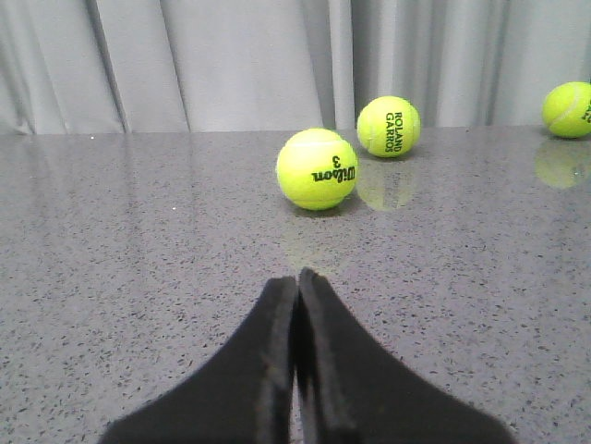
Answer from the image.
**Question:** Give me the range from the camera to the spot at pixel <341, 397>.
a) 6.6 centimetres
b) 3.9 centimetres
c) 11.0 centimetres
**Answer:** a

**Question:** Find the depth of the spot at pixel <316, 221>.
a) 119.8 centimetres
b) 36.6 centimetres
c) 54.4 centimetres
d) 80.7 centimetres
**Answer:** b

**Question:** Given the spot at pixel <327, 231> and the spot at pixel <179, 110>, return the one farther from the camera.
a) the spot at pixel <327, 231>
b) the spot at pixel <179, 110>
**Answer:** b

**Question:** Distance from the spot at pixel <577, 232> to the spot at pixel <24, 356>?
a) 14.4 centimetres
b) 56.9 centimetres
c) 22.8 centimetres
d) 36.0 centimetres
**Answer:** d

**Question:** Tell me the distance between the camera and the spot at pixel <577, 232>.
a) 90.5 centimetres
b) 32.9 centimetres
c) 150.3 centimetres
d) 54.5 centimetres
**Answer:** b

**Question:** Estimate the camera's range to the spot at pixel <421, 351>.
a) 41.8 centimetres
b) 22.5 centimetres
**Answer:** b

